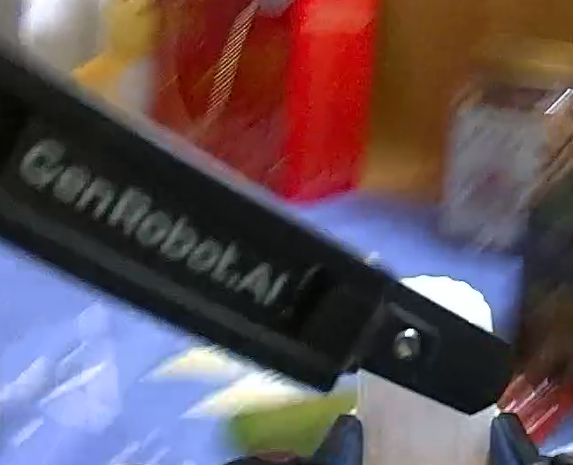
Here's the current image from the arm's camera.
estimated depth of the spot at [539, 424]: 0.242 meters
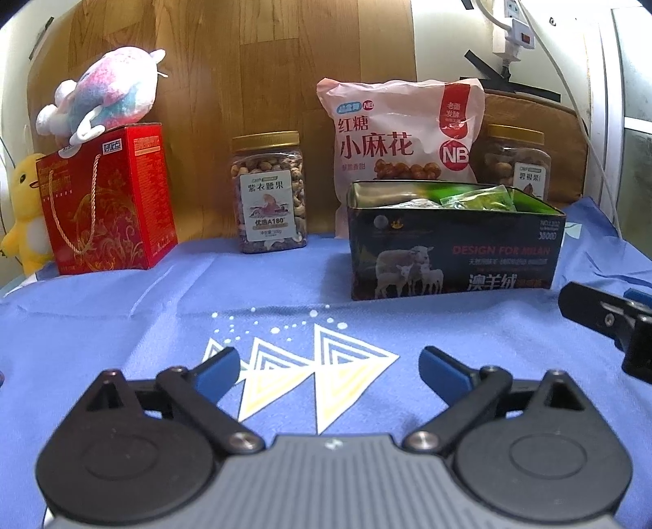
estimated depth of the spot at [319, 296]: 0.271 meters
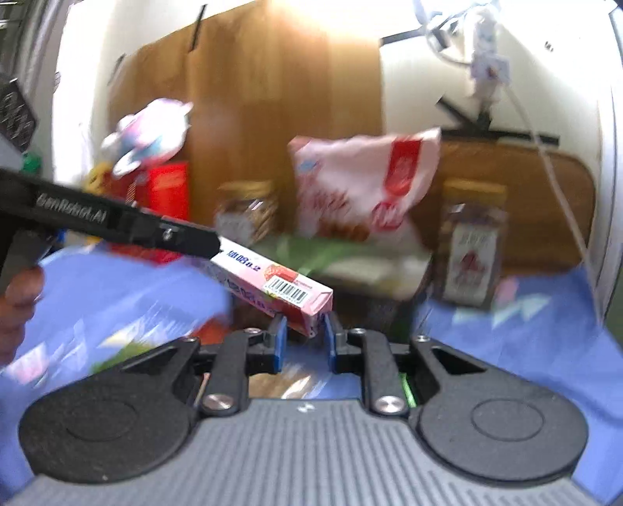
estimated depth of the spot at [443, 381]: 0.060 meters
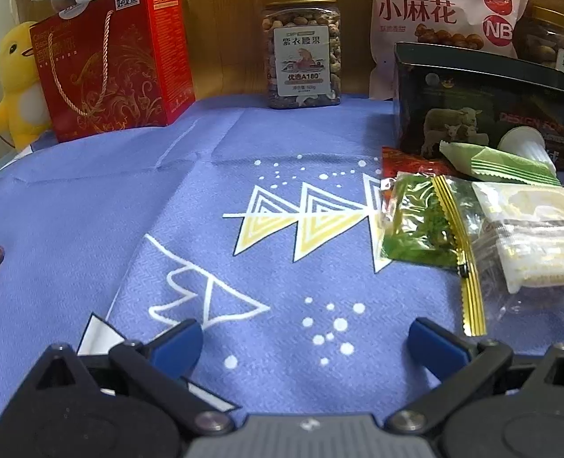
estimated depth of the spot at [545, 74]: 0.259 meters
